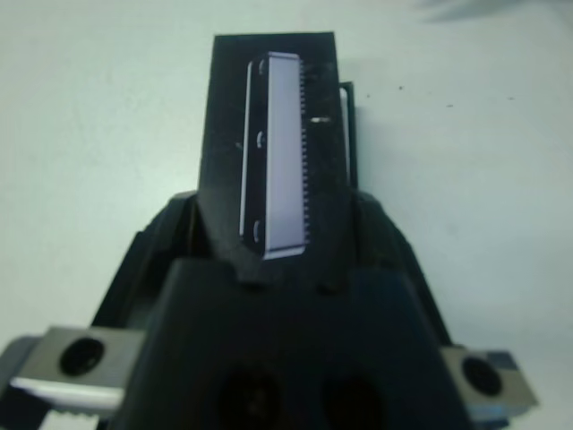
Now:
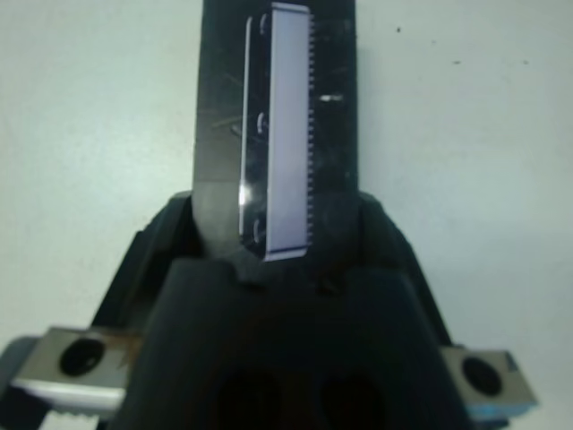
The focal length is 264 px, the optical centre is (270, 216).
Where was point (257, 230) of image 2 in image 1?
moved
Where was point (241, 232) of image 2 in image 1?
moved
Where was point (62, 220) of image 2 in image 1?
hidden
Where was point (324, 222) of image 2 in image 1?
moved
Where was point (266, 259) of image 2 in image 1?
moved
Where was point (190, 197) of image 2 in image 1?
on the gripper
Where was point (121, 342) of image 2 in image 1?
on the gripper
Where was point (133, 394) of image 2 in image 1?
on the gripper
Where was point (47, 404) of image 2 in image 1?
on the gripper
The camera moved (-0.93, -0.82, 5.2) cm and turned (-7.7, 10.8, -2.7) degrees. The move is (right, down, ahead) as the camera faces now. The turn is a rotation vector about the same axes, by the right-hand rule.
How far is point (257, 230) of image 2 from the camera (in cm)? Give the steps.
Match in image 1: it moved, so can't triangulate
Depth ≈ 9.0 cm
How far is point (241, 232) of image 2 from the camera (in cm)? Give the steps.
Match in image 1: it moved, so can't triangulate
Depth ≈ 9.0 cm
